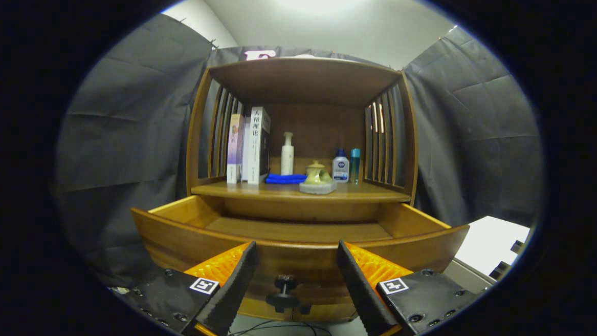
1. Depth-wise, how much farther is the slim teal bottle at column 355, row 165 than the point at column 341, row 62? Use cm. No need to be exact. Just the number.
25
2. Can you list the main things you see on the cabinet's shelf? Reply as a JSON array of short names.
["books", "white pump bottle", "blue cloth", "yellowish-green object on a pale base", "white and dark blue bottle", "teal bottle"]
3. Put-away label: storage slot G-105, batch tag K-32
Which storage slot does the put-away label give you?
Slot G-105
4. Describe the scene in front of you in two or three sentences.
I'm facing a wooden cabinet with a shelf that holds some upright books, a few bottles, a blue cloth and a small yellowish-green object on a pale base. Below the shelf, a wide drawer is pulled open, and my two gripper fingers are in the foreground. Dark, wrinkled sheeting hangs on both sides.
5. Report the depth value at the point at column 278, row 91. Use cm. No need to be exact. Just the number.
55
6. Is the folded blue cloth at column 285, row 179 nearer to the camera than the point at column 267, row 257, or the other way round?
point at column 267, row 257
7. Tell me how far into the scene the white pump bottle at column 287, row 153 sits, measured from the camera. Use cm. No need to be exact. Just the number.
58
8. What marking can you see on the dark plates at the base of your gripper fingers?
Each plate has a small black-and-white square marker on it.
